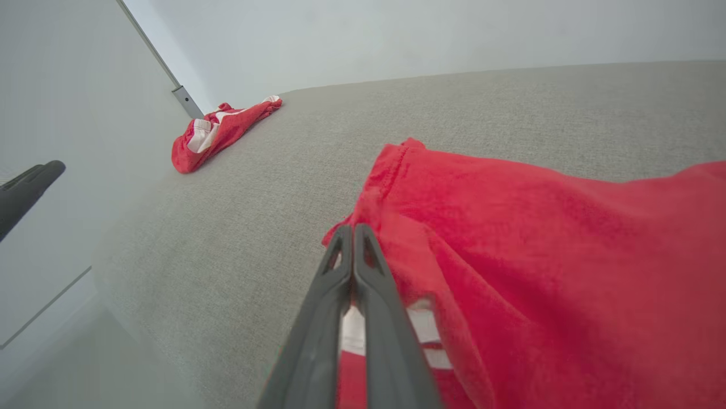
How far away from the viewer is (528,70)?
12.86 inches

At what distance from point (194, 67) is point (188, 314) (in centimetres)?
108.4

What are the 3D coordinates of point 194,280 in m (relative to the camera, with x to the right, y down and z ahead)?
(-0.163, 0.053, 0.263)

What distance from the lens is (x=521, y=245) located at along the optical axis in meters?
0.143

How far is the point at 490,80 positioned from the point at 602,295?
11.55 inches

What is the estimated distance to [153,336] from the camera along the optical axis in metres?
0.241

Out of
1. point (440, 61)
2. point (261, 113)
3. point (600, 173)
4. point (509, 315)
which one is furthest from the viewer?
point (440, 61)

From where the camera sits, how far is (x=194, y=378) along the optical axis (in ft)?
0.645

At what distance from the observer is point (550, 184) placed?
0.157m

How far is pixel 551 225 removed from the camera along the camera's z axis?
0.144 meters

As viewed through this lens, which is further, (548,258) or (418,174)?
(418,174)

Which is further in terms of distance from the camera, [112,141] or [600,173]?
[112,141]

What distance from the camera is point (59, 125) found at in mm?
766

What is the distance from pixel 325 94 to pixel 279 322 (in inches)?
15.82

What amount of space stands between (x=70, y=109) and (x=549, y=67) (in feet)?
3.919

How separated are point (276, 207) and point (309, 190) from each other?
0.123ft

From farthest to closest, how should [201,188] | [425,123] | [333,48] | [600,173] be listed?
[333,48] > [201,188] > [425,123] > [600,173]

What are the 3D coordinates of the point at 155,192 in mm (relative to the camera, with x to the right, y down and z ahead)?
(-336, -52, 437)

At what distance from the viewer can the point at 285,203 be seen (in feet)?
0.910

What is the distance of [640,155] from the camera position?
181mm

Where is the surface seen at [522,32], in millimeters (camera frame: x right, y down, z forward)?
(261, -319, 448)

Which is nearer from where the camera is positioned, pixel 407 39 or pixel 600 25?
pixel 600 25

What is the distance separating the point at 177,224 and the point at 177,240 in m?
0.029
